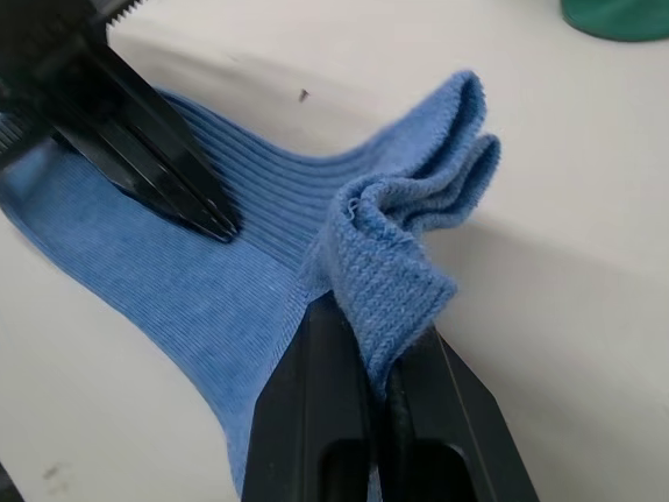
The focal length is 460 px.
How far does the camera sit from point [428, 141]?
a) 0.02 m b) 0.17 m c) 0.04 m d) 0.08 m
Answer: d
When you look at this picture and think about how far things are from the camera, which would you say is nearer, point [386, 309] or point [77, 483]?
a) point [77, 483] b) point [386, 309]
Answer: b
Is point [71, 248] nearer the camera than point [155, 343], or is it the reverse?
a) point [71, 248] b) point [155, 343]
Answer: b
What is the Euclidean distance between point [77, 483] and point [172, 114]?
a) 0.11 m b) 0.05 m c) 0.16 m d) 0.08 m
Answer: a
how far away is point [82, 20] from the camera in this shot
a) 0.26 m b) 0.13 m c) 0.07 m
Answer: b
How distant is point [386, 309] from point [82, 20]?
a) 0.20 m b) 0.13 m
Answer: b
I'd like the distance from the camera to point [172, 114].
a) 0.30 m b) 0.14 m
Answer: b
